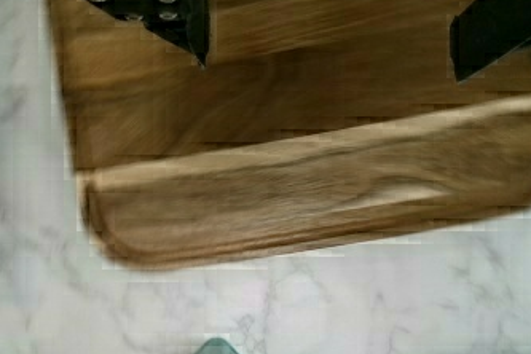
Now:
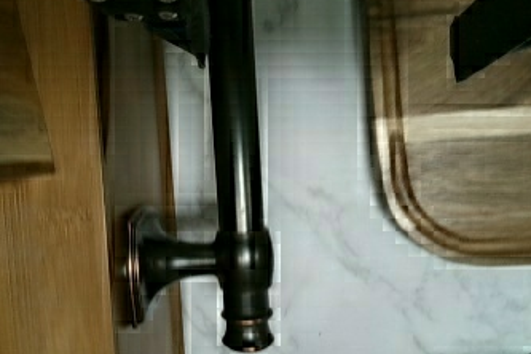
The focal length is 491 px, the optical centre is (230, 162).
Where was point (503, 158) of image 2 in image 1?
[164, 194]
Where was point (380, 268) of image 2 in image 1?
[95, 284]
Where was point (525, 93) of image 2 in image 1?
[177, 144]
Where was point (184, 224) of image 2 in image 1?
out of view
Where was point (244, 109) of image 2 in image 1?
out of view
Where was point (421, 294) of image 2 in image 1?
[126, 300]
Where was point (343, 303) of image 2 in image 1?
[70, 314]
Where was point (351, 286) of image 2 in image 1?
[75, 300]
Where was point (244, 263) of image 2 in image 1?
out of view
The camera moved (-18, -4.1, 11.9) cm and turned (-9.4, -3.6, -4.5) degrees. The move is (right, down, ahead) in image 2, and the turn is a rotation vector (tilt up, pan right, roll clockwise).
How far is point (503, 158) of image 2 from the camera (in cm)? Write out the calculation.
Same point in image 1: (164, 194)
Lens distortion: small
With the camera's turn undone = (164, 194) rotated by (9.4, 3.6, 4.5) degrees = (196, 109)
Shift in x = 196 - 503 = -307 px
Pixels from centre = 196 - 230 = -34 px
Depth = (focal length * move right - pixels from centre * move ahead) / shift = (491 * (-18) - (-34) * 11.9) / (-307) = (-8838 - (-404.6)) / (-307) = -8433.4 / (-307) = 27.5 cm
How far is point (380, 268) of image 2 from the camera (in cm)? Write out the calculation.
Same point in image 1: (95, 284)
Lens distortion: small
With the camera's turn undone = (95, 284) rotated by (9.4, 3.6, 4.5) degrees = (125, 191)
Shift in x = 125 - 380 = -255 px
Pixels from centre = 125 - 230 = -105 px
Depth = (focal length * move right - pixels from centre * move ahead) / shift = (491 * (-18) - (-105) * 11.9) / (-255) = (-8838 - (-1249.5)) / (-255) = -7588.5 / (-255) = 29.8 cm
